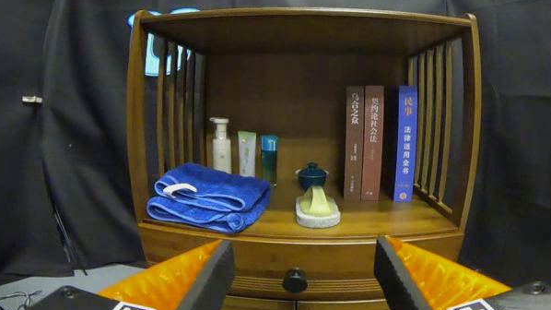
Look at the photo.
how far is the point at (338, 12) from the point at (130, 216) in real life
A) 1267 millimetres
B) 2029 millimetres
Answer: A
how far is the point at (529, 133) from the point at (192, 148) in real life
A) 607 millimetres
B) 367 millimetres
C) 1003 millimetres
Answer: C
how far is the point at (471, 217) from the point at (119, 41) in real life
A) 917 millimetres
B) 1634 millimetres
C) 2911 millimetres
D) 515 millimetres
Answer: B
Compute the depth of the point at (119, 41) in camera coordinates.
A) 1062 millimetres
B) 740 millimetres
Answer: A
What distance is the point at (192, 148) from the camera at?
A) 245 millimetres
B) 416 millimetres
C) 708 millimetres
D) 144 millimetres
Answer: C
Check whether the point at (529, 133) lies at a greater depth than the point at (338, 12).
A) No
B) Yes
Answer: B
